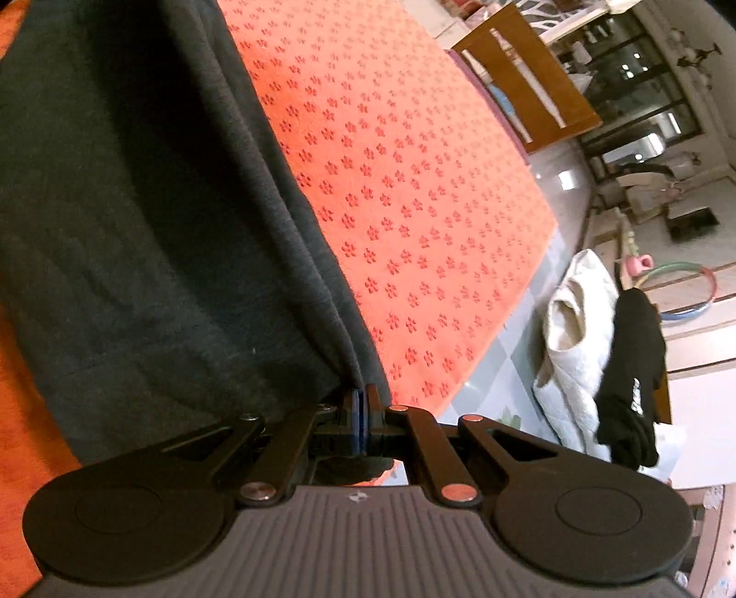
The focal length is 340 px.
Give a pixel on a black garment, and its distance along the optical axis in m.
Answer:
[635, 377], 0.301 m

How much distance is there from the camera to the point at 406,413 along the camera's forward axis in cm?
9.7

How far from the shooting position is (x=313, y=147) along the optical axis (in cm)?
23.2

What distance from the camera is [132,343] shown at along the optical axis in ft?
0.407

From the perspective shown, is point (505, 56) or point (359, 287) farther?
point (505, 56)

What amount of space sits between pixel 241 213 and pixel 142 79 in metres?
0.116

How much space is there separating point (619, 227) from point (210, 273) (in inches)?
159.04

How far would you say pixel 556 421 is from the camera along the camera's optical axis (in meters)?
0.331

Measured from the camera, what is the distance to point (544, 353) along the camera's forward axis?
0.362 m

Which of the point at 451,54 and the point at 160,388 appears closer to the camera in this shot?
the point at 160,388

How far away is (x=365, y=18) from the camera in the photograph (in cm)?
31.9

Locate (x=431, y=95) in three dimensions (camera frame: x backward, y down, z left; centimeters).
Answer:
(-34.6, -25.7, -8.5)

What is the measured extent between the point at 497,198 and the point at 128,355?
0.393 metres

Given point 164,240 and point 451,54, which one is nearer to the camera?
point 164,240

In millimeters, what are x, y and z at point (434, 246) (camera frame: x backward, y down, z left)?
(-282, -54, -63)

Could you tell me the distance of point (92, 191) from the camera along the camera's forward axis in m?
0.125

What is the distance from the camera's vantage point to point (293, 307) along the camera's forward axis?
5.99 inches

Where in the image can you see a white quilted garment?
(571, 331)

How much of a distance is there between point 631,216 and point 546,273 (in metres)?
4.472
